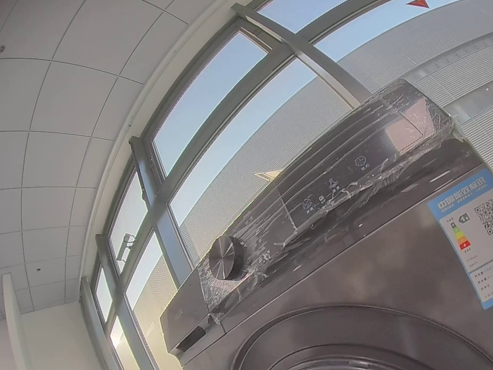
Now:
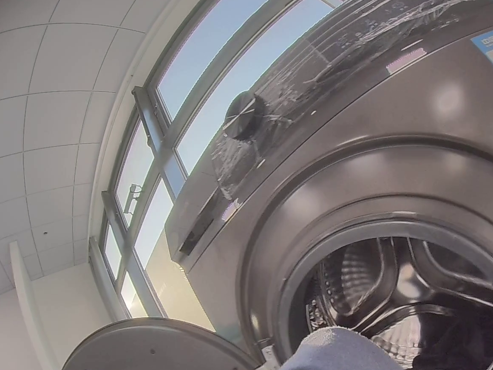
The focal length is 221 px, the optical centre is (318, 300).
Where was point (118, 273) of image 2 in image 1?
[108, 316]
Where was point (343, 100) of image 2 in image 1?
[308, 264]
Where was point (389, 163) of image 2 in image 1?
[346, 321]
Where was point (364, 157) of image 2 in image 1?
[326, 314]
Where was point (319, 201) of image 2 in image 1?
[292, 341]
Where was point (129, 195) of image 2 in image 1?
[123, 244]
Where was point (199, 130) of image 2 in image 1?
[190, 190]
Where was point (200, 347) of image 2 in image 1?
out of view
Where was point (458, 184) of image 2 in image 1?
[403, 342]
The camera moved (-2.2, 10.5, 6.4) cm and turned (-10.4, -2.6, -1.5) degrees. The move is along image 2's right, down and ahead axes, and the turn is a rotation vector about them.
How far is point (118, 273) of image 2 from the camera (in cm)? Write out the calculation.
In image 1: (108, 316)
Lens distortion: too large to triangulate
Depth: about 238.1 cm
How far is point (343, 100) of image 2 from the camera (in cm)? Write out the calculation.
In image 1: (308, 264)
Lens distortion: too large to triangulate
Depth: about 16.2 cm
